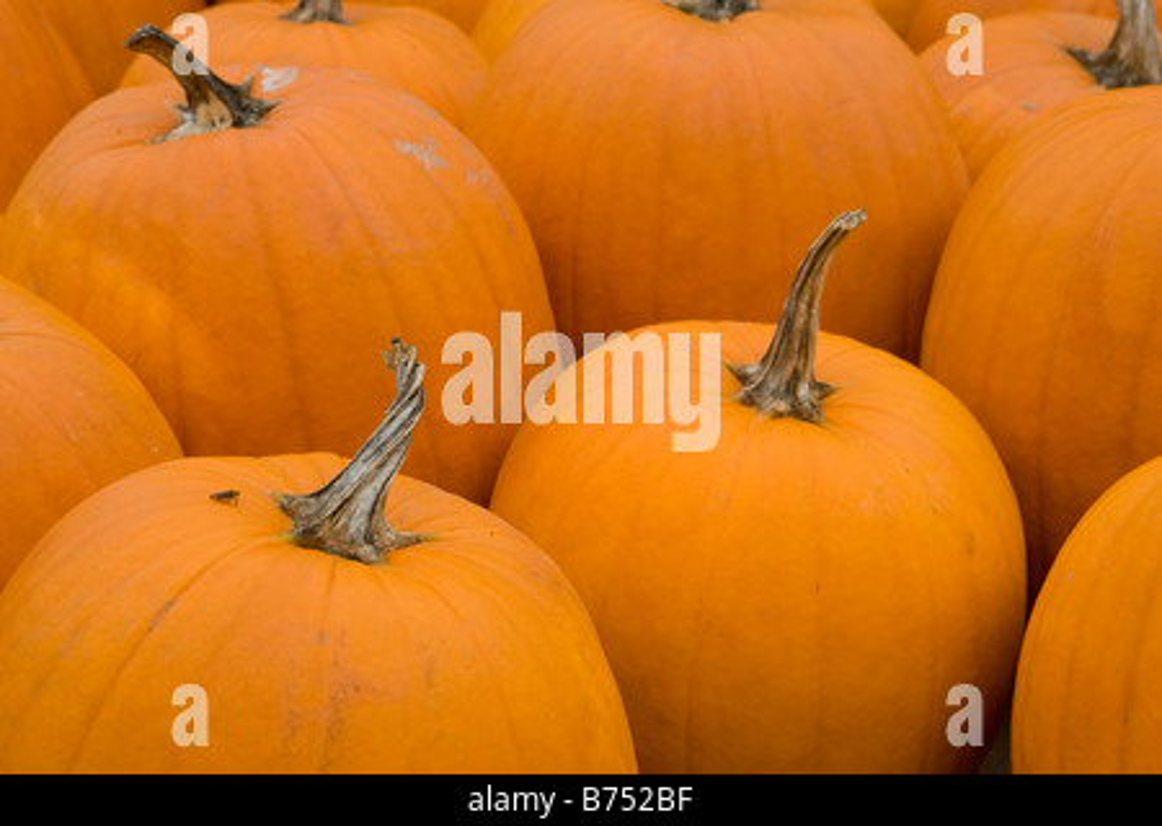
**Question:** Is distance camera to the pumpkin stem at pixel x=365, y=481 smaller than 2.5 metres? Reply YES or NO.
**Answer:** YES

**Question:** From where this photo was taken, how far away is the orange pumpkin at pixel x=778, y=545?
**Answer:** The orange pumpkin at pixel x=778, y=545 sits about 1.29 metres away.

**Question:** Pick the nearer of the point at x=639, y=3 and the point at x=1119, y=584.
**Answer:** Going with the point at x=1119, y=584.

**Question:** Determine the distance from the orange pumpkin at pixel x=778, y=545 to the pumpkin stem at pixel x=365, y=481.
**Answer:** Somewhere around 0.25 metres.

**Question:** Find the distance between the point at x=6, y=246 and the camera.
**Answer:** Close to 1.51 metres.

